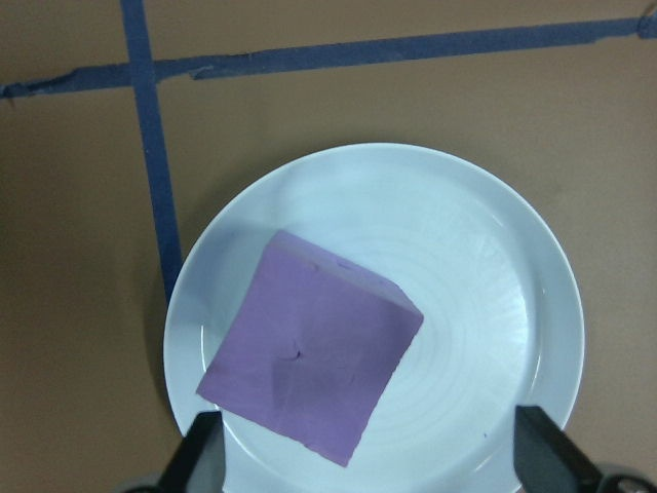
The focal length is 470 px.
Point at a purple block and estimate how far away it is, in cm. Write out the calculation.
Position in the image: (308, 361)
Opposite edges: (238, 312), (387, 383)
Size in the image = sqrt((387 - 238)^2 + (383 - 312)^2) = 165 px
True size: about 7.0 cm
Depth = focal length * true size / size in the image = 470 * 7.0 / 165 = 19.9 cm
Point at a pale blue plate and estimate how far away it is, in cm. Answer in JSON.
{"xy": [484, 257], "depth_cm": 25.0}
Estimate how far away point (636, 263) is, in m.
0.27
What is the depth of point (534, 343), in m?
0.26
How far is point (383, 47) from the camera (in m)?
0.24
